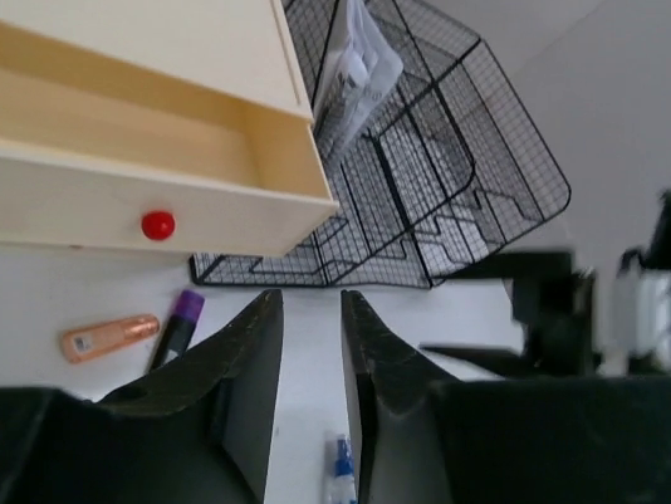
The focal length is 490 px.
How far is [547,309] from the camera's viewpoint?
1.145 ft

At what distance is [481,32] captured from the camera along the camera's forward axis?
816 mm

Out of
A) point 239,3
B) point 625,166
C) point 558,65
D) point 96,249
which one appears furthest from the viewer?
point 558,65

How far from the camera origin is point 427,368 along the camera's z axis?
85 millimetres

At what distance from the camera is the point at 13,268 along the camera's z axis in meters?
0.412

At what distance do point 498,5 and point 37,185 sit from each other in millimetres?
764

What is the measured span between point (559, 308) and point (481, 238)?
1.989 ft

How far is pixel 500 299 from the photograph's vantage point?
0.894 m

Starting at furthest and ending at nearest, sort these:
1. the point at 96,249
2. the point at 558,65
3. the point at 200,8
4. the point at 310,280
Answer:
1. the point at 558,65
2. the point at 310,280
3. the point at 96,249
4. the point at 200,8

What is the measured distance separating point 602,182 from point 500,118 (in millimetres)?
235

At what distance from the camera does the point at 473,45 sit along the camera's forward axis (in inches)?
29.48

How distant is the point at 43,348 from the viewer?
39.8 cm

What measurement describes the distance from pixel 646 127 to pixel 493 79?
0.282 m

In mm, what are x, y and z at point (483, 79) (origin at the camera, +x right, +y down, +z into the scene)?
(278, -324, 922)

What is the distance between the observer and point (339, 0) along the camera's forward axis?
49.0cm

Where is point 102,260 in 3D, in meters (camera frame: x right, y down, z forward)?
(-0.223, 0.008, 0.465)

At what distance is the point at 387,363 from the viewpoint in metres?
0.087

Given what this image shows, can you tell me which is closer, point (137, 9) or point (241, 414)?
point (241, 414)

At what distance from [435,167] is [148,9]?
71.3 centimetres

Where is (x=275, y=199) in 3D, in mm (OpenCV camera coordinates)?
(-37, -33, 305)

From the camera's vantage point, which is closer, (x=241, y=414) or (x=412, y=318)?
(x=241, y=414)

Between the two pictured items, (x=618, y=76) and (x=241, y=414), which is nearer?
(x=241, y=414)

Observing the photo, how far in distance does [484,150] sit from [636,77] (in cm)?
27.8
